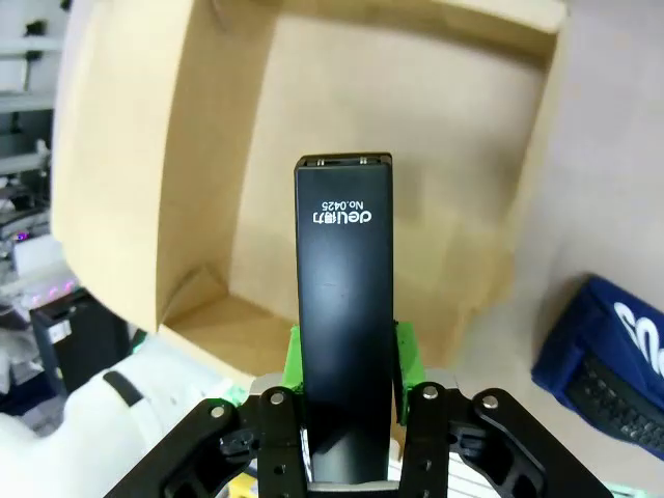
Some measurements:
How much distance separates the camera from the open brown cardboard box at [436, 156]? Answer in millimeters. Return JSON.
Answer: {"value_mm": 223}
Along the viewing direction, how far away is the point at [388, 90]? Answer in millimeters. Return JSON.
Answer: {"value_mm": 221}
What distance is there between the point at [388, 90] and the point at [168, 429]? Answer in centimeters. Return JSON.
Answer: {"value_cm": 42.8}
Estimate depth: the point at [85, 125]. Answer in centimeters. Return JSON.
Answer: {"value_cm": 24.0}
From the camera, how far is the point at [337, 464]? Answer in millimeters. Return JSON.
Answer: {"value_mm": 115}
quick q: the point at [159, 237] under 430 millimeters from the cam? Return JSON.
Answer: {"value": true}
